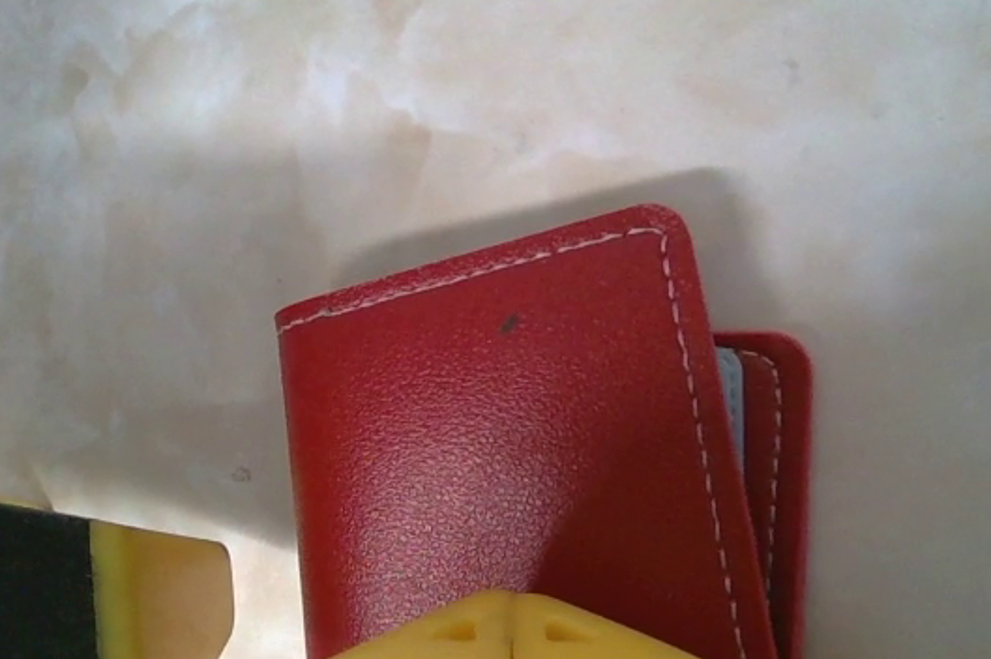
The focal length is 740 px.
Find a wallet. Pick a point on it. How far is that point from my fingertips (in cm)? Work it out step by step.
Where the fingertips would meet: at (518, 632), depth ≈ 9.3 cm
Wallet: at (523, 416), depth ≈ 9.0 cm
Forward = object depth - fingertip depth = 9.0 - 9.3 = -0.3 cm
Right of the fingertips ≈ 0.1 cm
Down from the fingertips ≈ -2.8 cm
Straight-line distance = √(forward² + right² + down²) = √((-0.3)² + 0.1² + (-2.8)²) = 2.8 cm
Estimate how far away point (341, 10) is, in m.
0.134
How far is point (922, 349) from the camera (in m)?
0.086
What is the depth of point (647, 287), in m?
0.085
